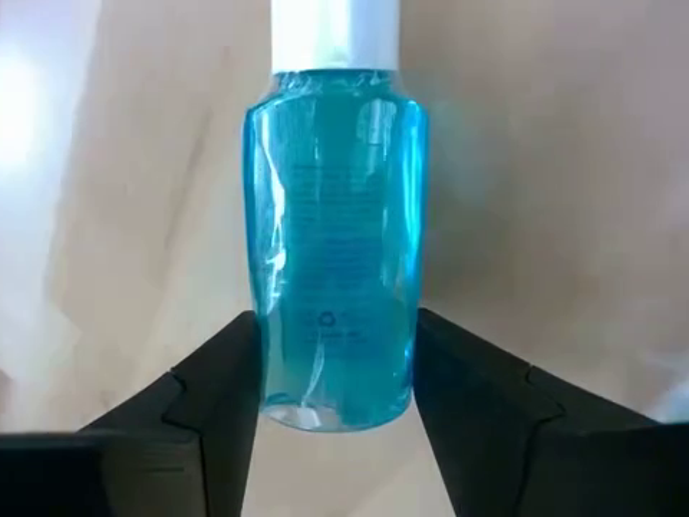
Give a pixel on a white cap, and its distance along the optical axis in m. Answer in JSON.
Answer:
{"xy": [335, 35], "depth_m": 0.079}

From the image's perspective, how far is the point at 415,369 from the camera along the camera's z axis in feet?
0.35

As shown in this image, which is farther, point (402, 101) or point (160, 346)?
point (160, 346)

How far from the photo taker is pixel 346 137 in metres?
0.08

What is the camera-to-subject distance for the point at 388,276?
0.296ft

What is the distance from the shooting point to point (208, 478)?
0.205ft

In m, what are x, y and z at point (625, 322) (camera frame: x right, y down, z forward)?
(0.061, 0.014, 0.108)

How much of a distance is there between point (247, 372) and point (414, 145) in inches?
2.01

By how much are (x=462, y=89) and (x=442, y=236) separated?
32mm

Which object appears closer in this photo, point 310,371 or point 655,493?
point 655,493

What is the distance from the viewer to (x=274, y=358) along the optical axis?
0.307ft

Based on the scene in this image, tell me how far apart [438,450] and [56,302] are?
13.8 cm

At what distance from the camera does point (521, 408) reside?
69mm

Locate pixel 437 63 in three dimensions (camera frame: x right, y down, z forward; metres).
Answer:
(0.018, -0.039, 0.094)

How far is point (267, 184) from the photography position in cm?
8.6

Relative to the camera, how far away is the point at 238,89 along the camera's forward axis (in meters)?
0.11

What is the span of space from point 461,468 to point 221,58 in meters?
0.10
